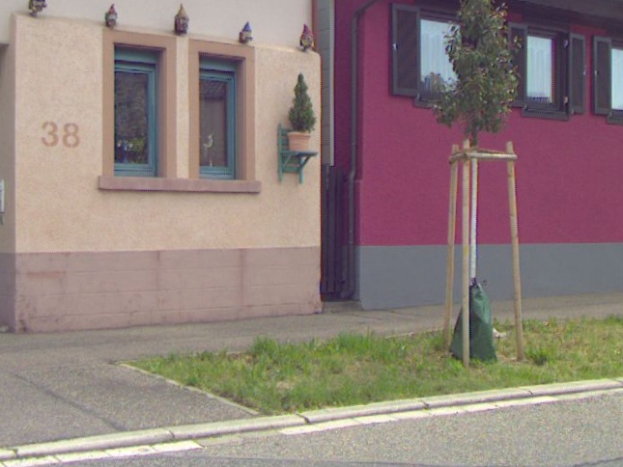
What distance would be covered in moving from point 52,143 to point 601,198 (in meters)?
9.65

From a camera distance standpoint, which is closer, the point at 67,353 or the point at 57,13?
the point at 67,353

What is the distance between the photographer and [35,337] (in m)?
8.86

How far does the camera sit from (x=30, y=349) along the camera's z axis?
26.3 ft

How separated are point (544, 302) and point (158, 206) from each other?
538 cm

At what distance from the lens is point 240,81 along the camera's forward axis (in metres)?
11.5

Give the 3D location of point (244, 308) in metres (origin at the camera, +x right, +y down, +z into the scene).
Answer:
(-0.83, 0.87, 11.56)

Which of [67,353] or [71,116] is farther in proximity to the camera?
[71,116]

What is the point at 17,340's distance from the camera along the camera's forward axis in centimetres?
863

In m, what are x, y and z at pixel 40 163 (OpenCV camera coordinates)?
(-2.89, -0.71, 9.81)

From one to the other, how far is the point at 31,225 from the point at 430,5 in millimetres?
6727

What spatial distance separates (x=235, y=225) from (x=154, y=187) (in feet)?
3.98

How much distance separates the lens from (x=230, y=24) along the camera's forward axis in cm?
1164

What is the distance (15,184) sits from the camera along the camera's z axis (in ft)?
31.6

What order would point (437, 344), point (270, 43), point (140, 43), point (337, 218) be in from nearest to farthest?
point (437, 344) → point (140, 43) → point (270, 43) → point (337, 218)

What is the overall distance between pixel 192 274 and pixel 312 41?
3.82 meters

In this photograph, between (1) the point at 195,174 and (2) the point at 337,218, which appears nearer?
(1) the point at 195,174

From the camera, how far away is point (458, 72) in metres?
8.97

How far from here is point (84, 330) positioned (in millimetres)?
9589

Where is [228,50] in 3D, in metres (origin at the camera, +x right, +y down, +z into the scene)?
(-1.02, -2.12, 11.37)

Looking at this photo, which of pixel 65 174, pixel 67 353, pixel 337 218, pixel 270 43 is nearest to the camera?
pixel 67 353

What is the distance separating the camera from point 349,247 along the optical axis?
12.7 m

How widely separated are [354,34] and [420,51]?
3.46 meters
